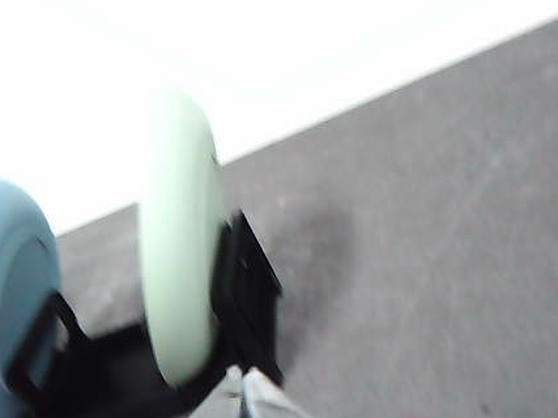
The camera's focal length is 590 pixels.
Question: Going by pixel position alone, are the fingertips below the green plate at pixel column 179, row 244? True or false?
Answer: True.

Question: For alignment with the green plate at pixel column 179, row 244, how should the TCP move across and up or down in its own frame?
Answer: 3.5 cm left, then 2.8 cm down.

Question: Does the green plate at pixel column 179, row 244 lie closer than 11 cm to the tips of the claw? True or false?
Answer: False.

